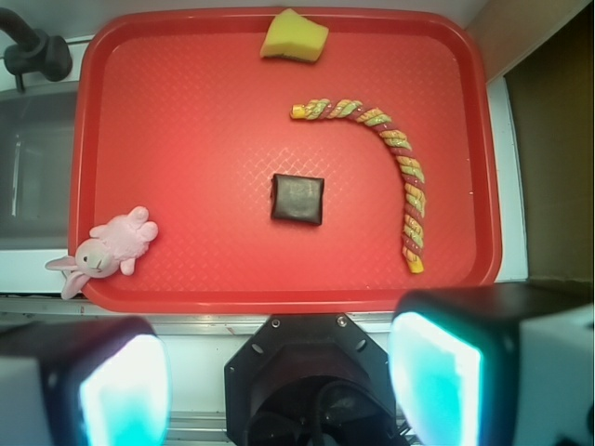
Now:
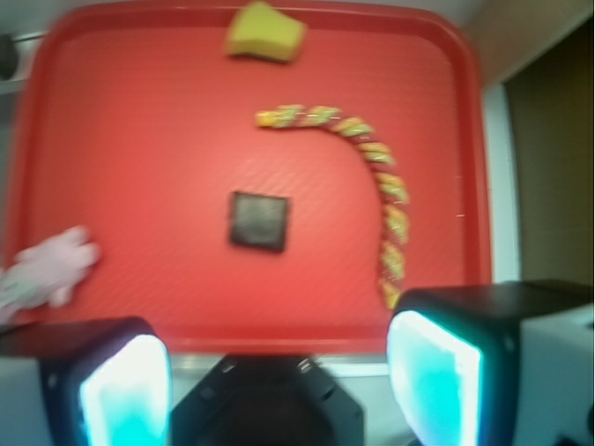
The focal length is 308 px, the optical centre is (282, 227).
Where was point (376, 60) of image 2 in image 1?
[392, 59]
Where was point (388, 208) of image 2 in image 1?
[408, 187]
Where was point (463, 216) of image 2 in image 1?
[473, 193]
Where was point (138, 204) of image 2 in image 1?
[190, 188]
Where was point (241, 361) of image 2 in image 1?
[287, 318]
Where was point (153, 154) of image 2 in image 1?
[202, 144]
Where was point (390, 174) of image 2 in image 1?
[409, 157]
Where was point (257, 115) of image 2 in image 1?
[292, 109]
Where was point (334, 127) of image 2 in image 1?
[358, 118]
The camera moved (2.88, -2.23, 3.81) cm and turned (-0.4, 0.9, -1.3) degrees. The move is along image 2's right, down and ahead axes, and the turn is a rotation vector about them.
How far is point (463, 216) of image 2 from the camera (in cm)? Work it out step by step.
Match in image 1: (473, 193)
Lens distortion: too large to triangulate
Depth: about 26.6 cm
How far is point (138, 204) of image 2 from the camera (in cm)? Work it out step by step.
Match in image 1: (190, 188)
Lens distortion: small
Without the rotation = (190, 188) rotated by (0.4, -0.9, 1.3) degrees = (186, 183)
Parallax in x = 186 - 138 = 48 px
Pixels from centre = 186 - 282 = -96 px
Depth = (focal length * move right - pixels from centre * move ahead) / parallax = (308 * 2.88 - (-96) * 3.81) / 48 = (887.04 - (-365.76)) / 48 = 1252.8 / 48 = 26.1 cm
